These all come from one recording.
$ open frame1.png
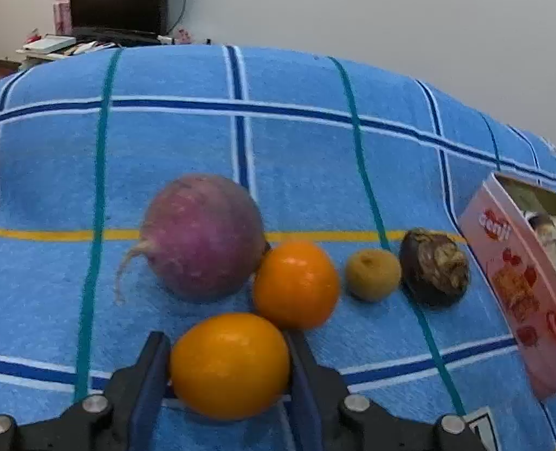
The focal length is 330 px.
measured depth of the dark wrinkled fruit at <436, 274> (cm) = 15.4
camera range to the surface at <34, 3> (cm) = 164.3
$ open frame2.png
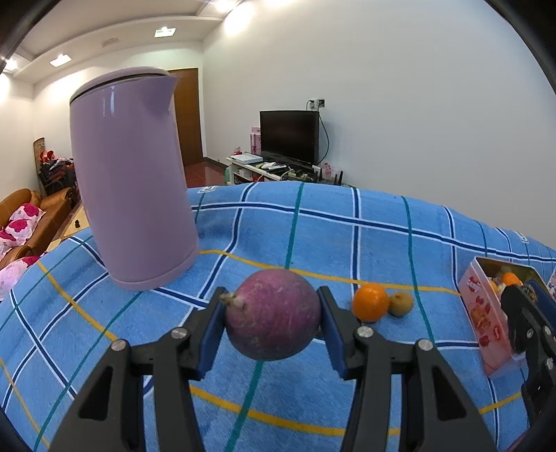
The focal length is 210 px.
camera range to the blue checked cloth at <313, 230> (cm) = 26.2
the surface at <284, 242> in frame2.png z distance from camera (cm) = 26.0
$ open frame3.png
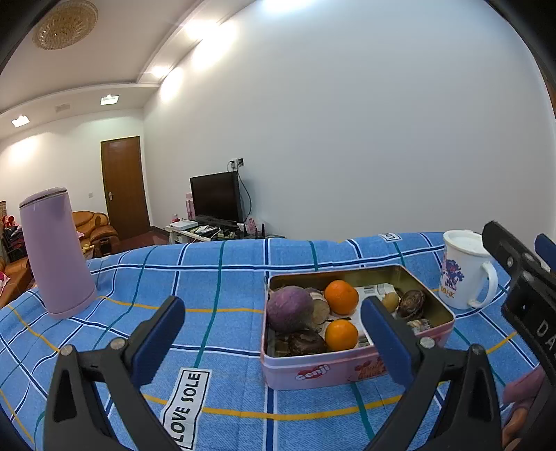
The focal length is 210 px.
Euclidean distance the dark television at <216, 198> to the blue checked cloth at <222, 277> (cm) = 173.8
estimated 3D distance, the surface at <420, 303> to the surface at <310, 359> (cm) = 15.7
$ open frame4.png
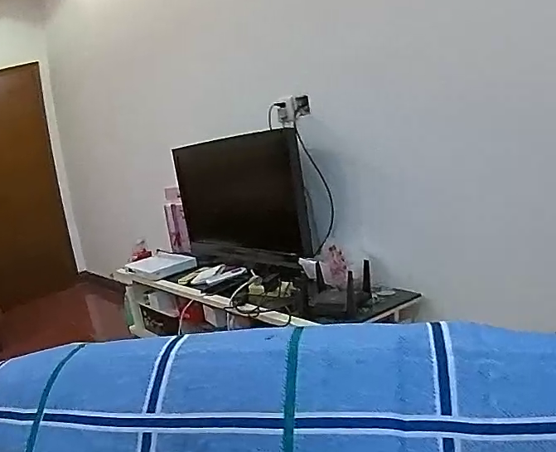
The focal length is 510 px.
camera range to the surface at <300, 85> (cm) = 180.2
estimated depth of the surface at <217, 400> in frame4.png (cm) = 25.8
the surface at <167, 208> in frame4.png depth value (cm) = 252.2
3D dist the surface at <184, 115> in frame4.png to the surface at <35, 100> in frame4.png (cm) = 243.3
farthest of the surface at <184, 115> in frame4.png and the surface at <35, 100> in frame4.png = surface at <35, 100> in frame4.png
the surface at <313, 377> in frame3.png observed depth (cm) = 15.5
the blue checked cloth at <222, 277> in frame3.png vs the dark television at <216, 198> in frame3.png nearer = blue checked cloth
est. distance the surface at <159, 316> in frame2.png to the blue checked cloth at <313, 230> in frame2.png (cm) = 20.1
